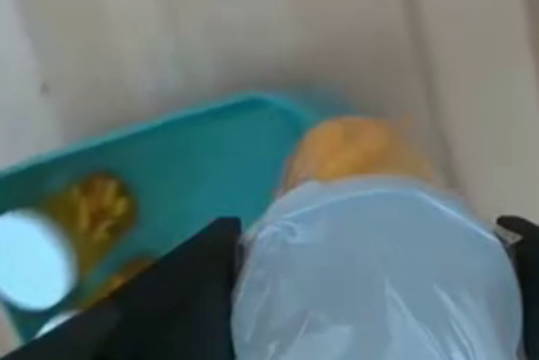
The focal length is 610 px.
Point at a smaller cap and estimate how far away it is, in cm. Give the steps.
Position in the image: (25, 257)
Edge pixels: (3, 214), (50, 307)
Size in the image = sqrt((50 - 3)**2 + (307 - 214)**2) = 104 px
Real size ~ 4.4 cm
Distance = focal length * real size / size in the image = 610 * 4.4 / 104 = 25.8 cm
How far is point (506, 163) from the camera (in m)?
0.27
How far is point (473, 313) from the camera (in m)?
0.09
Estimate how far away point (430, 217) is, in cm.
9.2
